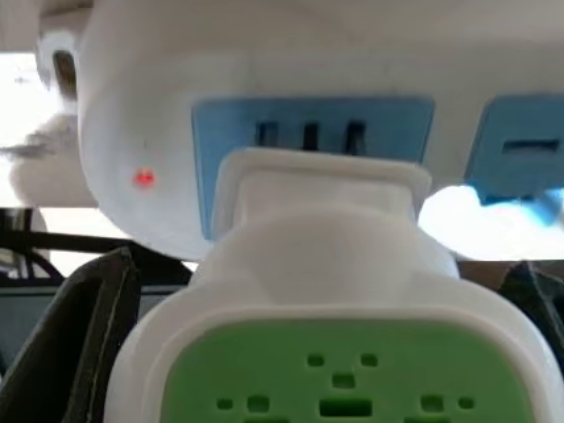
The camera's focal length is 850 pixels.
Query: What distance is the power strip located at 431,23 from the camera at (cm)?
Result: 14.2 centimeters
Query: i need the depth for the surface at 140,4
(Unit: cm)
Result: 14.5 centimeters
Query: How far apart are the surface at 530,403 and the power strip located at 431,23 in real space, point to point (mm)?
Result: 74 millimeters
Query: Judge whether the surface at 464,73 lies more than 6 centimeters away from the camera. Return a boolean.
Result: True
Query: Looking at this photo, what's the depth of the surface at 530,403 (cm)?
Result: 8.7 centimeters
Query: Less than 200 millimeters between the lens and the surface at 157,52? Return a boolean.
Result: True
